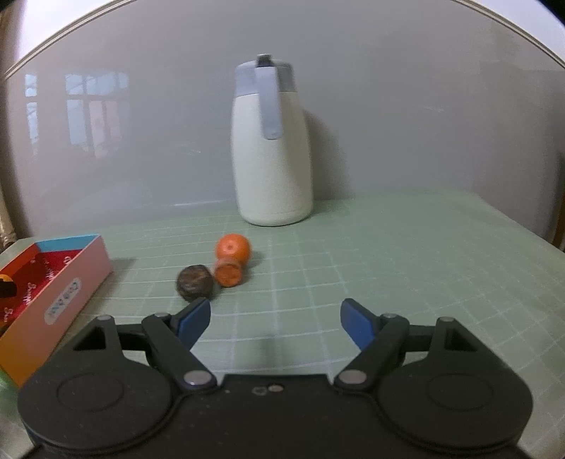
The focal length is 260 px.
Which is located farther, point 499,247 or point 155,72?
point 155,72

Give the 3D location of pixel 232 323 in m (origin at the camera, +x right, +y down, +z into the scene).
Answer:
(-0.039, 0.073, 0.222)

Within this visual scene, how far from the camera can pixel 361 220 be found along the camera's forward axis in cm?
40.3

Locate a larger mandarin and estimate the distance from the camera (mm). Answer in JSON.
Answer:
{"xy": [232, 247], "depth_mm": 286}

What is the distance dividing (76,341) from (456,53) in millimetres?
727

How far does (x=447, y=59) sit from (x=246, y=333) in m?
0.647

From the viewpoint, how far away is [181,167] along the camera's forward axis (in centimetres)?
47.9

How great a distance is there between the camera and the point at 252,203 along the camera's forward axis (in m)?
0.400

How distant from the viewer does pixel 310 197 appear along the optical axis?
42.6 cm

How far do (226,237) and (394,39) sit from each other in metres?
0.504

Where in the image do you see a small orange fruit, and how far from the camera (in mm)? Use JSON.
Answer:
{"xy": [229, 272], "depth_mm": 264}

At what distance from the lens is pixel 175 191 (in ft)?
1.635

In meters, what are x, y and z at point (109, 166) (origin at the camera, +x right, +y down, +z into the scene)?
(-0.361, -0.161, 0.468)

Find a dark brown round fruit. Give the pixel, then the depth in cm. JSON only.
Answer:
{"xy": [195, 282], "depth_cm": 24.5}

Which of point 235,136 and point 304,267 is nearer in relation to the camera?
point 304,267

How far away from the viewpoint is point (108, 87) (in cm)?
39.5

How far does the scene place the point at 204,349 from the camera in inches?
7.67

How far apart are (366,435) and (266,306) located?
0.204 metres

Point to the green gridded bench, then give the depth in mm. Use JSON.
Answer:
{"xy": [406, 254], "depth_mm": 298}

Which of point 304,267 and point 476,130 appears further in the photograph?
point 476,130

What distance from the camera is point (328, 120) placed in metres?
0.449

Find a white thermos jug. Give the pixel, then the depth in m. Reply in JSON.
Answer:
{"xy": [271, 155], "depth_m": 0.357}
